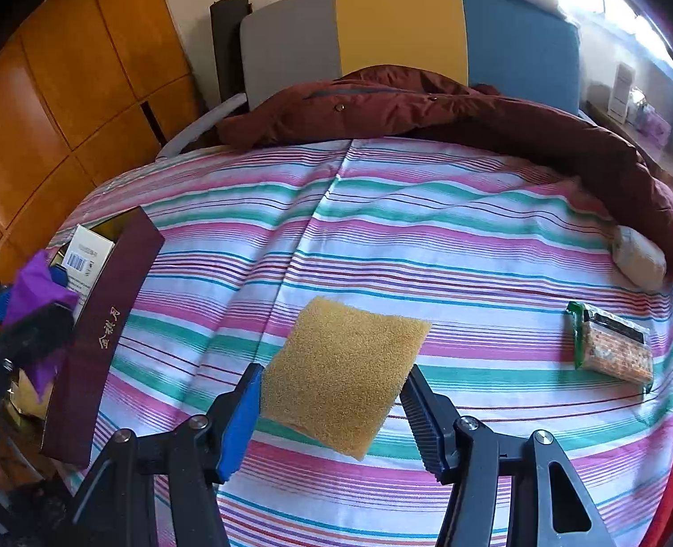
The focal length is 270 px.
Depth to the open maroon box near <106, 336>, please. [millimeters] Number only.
178

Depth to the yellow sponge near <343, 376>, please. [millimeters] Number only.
101

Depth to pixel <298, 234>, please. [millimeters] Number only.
229

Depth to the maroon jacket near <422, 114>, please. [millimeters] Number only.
287

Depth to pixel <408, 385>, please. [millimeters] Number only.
97

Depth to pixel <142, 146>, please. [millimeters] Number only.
888

